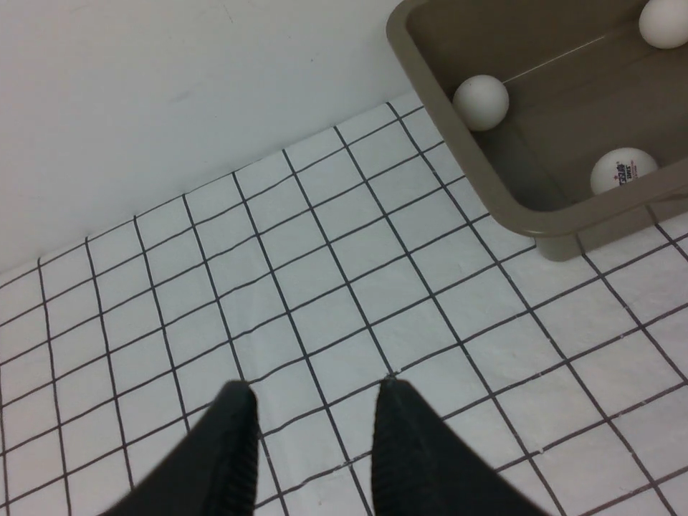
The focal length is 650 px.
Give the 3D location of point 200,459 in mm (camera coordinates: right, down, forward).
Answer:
(-19, 27, 85)

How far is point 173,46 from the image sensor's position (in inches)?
17.95

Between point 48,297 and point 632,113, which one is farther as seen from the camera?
point 48,297

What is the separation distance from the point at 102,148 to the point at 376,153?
217 mm

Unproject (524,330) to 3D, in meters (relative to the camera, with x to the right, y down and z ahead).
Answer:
(0.113, 0.046, 0.413)

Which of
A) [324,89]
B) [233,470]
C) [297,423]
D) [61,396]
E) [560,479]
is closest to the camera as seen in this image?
[233,470]

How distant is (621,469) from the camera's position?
0.358 m

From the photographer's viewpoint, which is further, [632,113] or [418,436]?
[632,113]

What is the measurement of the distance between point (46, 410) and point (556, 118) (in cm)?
44.0

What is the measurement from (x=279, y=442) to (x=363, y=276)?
5.10 inches

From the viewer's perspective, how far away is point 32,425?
0.471 metres

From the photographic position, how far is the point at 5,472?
45.5cm

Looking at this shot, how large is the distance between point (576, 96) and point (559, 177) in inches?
3.02

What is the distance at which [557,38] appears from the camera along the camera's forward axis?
1.690 ft

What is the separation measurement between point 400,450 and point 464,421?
313 mm

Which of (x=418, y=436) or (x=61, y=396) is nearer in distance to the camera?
(x=418, y=436)

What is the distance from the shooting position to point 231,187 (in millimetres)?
547

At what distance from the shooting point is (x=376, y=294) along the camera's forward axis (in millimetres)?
455

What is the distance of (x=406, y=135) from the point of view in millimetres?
525

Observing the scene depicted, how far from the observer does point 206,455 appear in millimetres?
86

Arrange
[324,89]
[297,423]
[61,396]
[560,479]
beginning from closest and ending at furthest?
[560,479] < [297,423] < [61,396] < [324,89]

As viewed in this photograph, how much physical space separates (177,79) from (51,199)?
6.03 inches

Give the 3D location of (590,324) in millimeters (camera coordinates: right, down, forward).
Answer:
(149, 40, 404)
